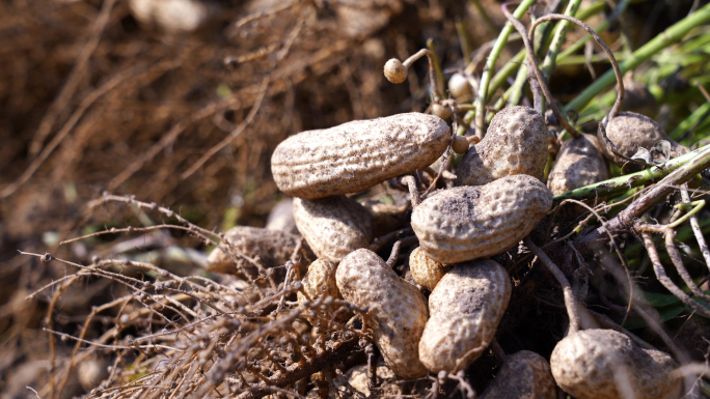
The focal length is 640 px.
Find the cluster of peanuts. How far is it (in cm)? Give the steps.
Pixel: (442, 248)
Opposite edges: (272, 157), (679, 389)
Apparent span = sqrt((679 - 272)^2 + (389 - 157)^2) = 468 px
Physical span ≈ 11.5 cm
Depth = focal length * physical span / apparent span = 640 * 11.5 / 468 = 15.7 cm
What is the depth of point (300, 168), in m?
0.176
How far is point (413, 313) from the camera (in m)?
0.156
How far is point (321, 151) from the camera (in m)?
0.174
